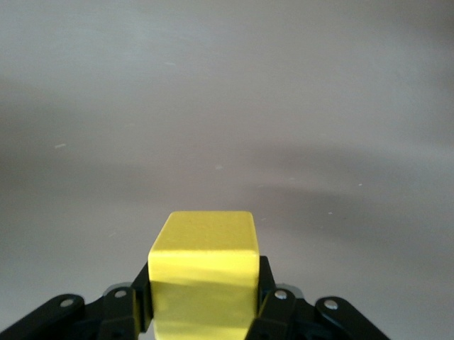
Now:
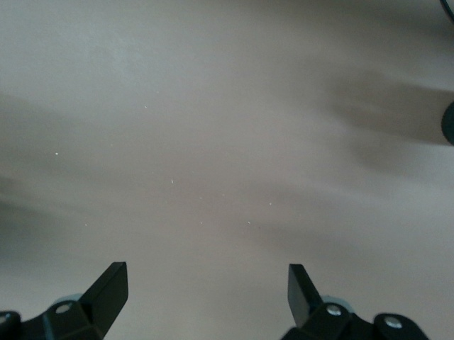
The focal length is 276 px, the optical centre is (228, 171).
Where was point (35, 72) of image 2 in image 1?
[12, 32]
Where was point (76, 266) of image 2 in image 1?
[109, 284]
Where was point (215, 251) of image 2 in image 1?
[285, 254]
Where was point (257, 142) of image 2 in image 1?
[340, 97]
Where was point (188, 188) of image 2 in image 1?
[242, 174]
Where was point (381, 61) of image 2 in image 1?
out of view
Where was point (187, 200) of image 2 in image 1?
[242, 190]
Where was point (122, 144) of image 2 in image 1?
[145, 121]
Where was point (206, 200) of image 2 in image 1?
[268, 187]
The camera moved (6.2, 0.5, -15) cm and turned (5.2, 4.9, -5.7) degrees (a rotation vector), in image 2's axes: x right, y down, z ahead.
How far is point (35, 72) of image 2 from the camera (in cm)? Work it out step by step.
Same point in image 1: (12, 32)
Lens distortion: small
Corrected for the turn = (12, 32) rotated by (-5.2, -4.9, 5.7) degrees = (-3, 32)
Shift in y = 32 - 72 = -40 px
Pixels from centre = 32 - 171 = -139 px
Depth = (focal length * move down - pixels from centre * move ahead) / shift = (276 * 0.5 - (-139) * (-15)) / (-40) = (138 - 2085) / (-40) = -1947 / (-40) = 48.7 cm
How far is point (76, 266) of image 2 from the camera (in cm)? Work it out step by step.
Same point in image 1: (109, 284)
Lens distortion: small
Corrected for the turn = (109, 284) rotated by (-5.2, -4.9, 5.7) degrees = (61, 305)
Shift in y = 305 - 266 = 39 px
Pixels from centre = 305 - 171 = 134 px
Depth = (focal length * move down - pixels from centre * move ahead) / shift = (276 * 0.5 - 134 * (-15)) / 39 = (138 - (-2010)) / 39 = 2148 / 39 = 55.1 cm
